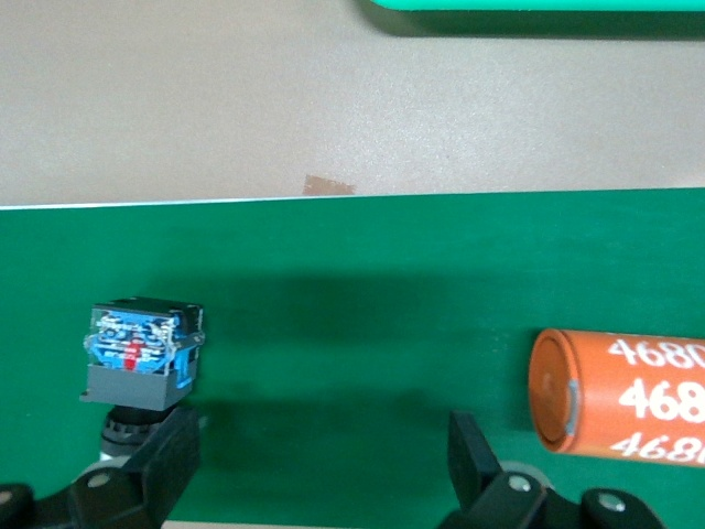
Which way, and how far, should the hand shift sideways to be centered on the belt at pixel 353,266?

right by 1.0 cm

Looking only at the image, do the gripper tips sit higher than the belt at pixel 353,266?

no

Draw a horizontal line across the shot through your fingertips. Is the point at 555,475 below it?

yes

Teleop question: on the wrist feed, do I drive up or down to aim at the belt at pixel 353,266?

up

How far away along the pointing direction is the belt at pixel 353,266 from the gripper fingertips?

approx. 2.1 cm

